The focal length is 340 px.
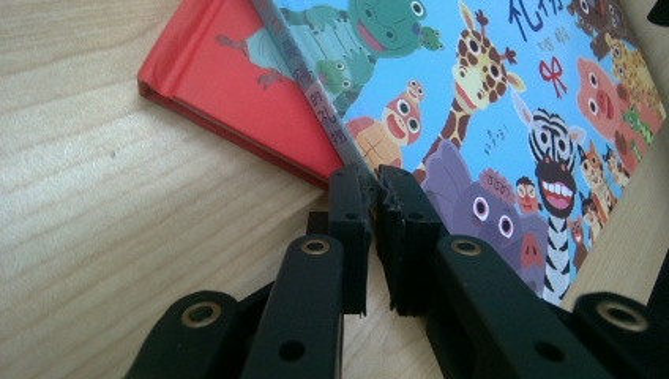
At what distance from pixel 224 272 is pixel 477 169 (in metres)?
0.10

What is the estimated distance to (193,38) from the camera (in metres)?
0.10

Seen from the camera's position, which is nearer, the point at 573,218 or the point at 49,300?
the point at 49,300

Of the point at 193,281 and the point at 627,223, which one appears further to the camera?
the point at 627,223

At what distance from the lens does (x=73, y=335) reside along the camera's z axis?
0.264ft

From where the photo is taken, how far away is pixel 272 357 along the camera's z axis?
4.7cm

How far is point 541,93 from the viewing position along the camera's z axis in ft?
0.60

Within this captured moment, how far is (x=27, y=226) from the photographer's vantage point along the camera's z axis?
80 millimetres

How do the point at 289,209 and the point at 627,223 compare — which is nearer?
the point at 289,209

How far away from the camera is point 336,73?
110 millimetres

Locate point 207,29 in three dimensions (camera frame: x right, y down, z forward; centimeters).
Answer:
(-3.6, -4.6, 9.7)

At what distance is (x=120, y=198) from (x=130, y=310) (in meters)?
0.03

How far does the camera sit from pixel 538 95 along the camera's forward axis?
0.591 feet

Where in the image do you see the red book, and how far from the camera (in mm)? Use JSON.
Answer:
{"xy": [237, 87], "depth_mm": 99}

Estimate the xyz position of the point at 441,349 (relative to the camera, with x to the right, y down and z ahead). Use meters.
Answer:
(0.022, 0.034, 0.072)

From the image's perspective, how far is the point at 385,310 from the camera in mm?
125

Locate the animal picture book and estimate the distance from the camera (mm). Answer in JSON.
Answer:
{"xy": [505, 119], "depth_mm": 161}

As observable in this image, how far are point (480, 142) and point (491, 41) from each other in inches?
2.36
